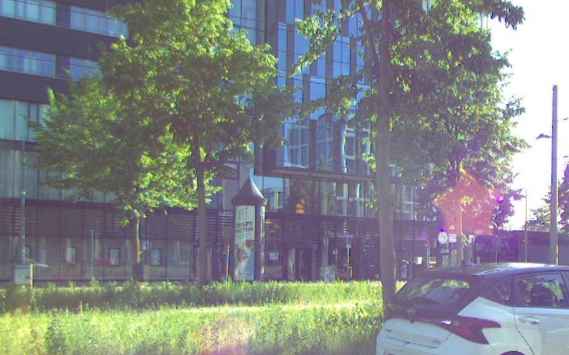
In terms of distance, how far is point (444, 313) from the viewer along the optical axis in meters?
5.46

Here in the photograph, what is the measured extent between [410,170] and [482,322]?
17.0 m

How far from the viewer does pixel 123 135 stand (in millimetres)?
18709

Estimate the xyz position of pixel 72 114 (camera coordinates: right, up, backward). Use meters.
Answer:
(-9.16, 2.55, -29.36)

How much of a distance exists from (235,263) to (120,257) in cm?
1633

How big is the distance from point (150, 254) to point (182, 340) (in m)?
37.1

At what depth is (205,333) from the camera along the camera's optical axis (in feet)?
28.0

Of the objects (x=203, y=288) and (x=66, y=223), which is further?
(x=66, y=223)

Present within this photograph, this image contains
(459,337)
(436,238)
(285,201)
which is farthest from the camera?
(285,201)

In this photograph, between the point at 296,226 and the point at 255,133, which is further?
the point at 296,226

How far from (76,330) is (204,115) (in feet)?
40.4

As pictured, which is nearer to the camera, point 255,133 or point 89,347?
point 89,347

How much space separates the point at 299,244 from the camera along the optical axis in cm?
4892

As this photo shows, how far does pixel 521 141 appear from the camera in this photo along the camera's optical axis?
23054mm

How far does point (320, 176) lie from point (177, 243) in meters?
12.3

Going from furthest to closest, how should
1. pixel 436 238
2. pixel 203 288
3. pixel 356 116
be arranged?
pixel 436 238
pixel 203 288
pixel 356 116

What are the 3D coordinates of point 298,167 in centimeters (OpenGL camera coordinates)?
(114, 70, -4691)

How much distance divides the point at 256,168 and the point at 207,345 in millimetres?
40090

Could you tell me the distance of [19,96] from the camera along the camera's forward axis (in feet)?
139

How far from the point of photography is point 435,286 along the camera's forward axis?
6.42 m

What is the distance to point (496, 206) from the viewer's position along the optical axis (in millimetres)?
37742

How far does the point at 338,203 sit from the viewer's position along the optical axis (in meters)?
55.4

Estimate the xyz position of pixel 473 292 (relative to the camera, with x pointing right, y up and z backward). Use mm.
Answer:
(1797, -1042, -5610)
